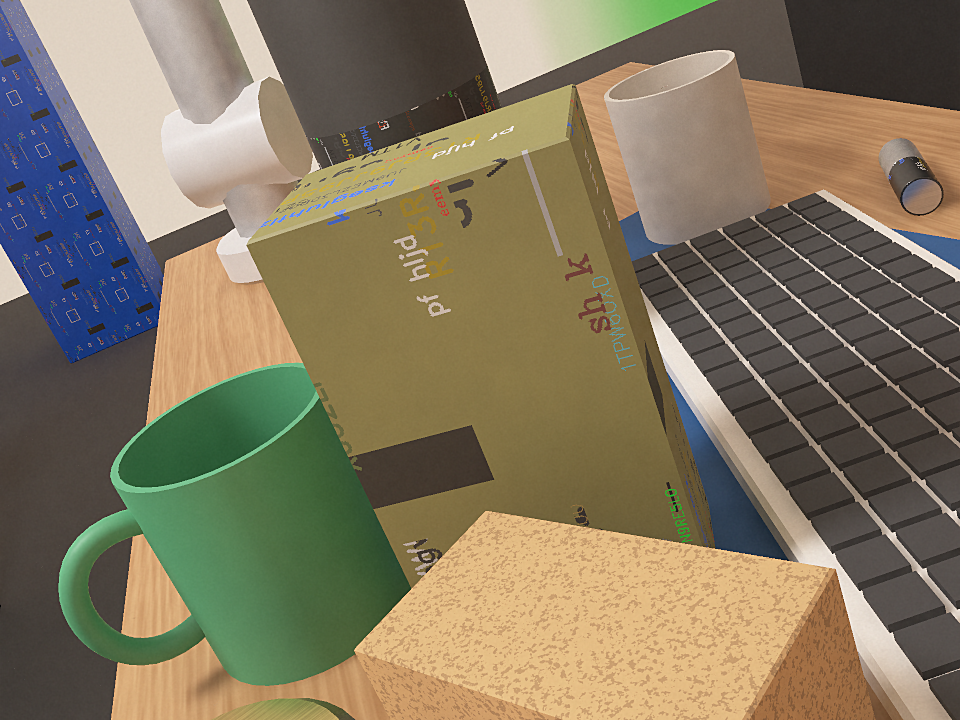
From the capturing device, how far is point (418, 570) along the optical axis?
1.066 feet

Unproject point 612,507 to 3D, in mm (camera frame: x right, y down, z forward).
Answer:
(40, 44, 306)

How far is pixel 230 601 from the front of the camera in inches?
14.09

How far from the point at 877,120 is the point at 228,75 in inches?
19.40

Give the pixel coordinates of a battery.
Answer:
(910, 177)

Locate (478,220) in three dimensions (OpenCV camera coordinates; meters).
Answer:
(0.000, -0.037, 0.269)

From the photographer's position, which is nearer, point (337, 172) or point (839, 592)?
point (839, 592)

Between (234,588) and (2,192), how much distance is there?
3.175 m

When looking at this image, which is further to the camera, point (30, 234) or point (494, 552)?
point (30, 234)

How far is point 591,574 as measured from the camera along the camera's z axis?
0.240m

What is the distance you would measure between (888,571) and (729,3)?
5.015 m

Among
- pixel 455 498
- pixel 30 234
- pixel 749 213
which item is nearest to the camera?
pixel 455 498

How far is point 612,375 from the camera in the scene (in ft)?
0.938

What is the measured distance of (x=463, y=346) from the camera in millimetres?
287

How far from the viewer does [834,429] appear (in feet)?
1.188

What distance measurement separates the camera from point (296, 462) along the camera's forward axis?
1.145 ft

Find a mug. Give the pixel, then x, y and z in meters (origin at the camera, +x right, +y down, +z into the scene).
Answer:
(688, 146), at (0.118, -0.121, 0.579)

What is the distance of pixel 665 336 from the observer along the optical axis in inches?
18.87
